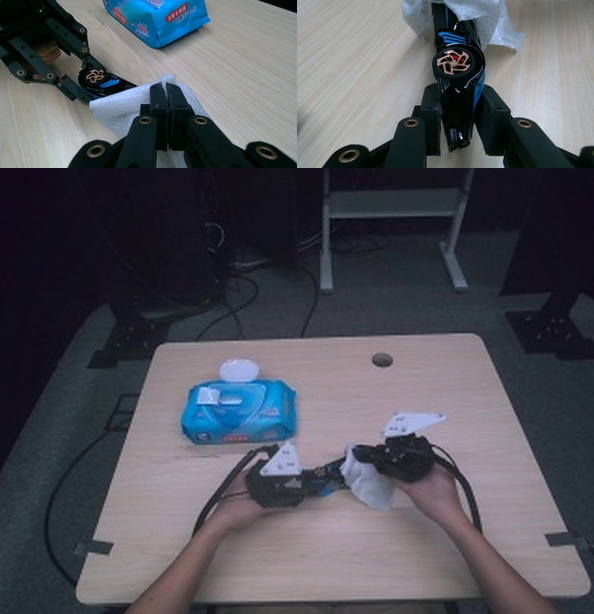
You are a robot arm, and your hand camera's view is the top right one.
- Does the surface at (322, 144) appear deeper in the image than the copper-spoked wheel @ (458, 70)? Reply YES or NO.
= YES
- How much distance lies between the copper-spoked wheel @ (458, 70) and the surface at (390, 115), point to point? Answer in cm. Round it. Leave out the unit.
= 9
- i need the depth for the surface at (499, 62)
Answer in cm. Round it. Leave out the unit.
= 17
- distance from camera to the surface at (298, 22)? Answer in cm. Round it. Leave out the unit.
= 23
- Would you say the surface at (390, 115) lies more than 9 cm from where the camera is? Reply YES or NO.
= YES
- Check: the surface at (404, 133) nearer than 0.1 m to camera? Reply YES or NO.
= YES
